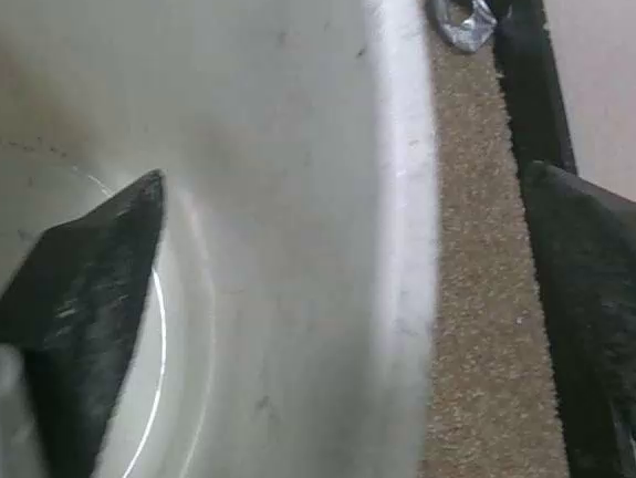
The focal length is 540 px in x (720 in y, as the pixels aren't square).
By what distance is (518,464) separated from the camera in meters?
0.399

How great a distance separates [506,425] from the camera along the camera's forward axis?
40.3cm

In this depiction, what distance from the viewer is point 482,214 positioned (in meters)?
0.432

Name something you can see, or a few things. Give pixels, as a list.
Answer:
- bin [268, 10]

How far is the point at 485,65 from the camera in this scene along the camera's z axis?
45.9 centimetres

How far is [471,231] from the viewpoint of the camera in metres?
0.427

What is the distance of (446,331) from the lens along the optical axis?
0.404 meters

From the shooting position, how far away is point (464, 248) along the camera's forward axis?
1.389 ft

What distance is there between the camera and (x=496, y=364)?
1.348 ft

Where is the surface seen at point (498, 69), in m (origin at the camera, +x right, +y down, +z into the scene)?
(0.156, -0.111, 0.465)
